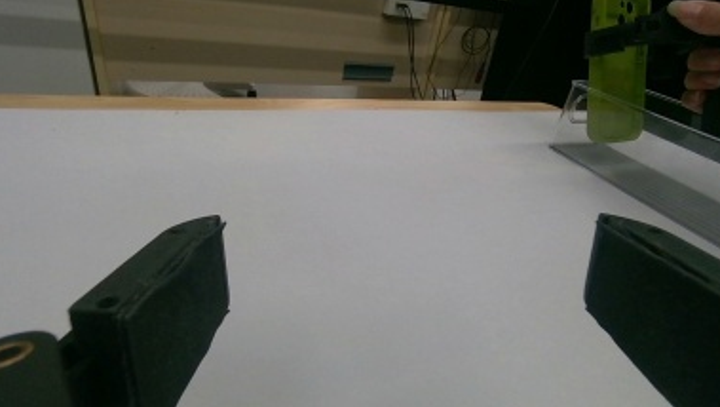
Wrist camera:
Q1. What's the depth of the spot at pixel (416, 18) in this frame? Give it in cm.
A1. 152.6 centimetres

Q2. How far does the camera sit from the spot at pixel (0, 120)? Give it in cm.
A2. 30.6 centimetres

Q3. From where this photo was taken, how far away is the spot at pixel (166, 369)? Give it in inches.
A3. 2.6 inches

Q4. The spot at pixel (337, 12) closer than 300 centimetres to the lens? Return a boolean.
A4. true

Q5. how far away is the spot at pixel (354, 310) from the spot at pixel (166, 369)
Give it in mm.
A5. 140 millimetres

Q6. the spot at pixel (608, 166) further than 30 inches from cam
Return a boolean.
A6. false

